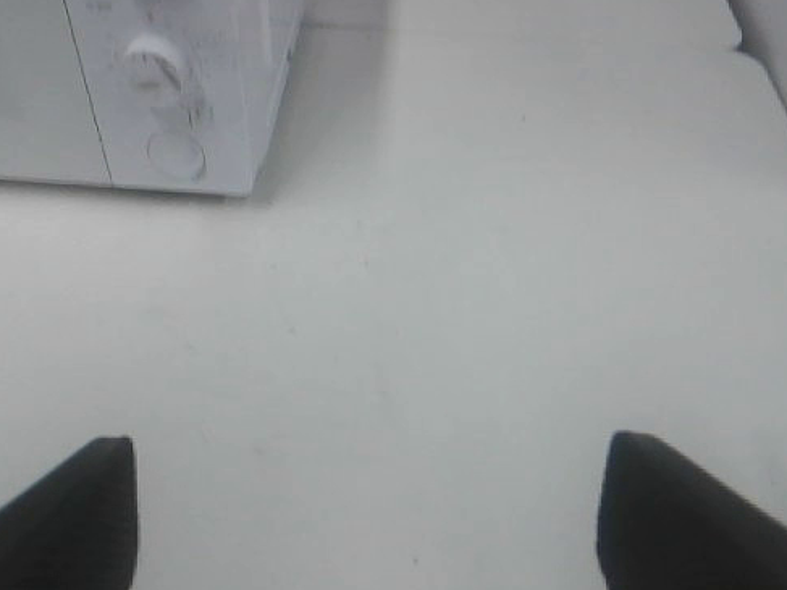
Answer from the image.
(1) What's the sideways direction that gets the gripper in line with the microwave at pixel 105,55? Answer in JSON.
Solution: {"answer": "left"}
(2) Looking at this image, if the gripper moves 15 centimetres forward, will the fingertips stop short of the microwave at pixel 105,55? Answer in JSON.
Solution: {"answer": true}
(3) Straight-line check: does the round button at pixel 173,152 lie more than 30 centimetres from the fingertips? Answer in JSON.
Solution: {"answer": true}
(4) Down or up: in the picture, where is the round button compared with the microwave at pixel 105,55? Answer in JSON.
Solution: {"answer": "down"}
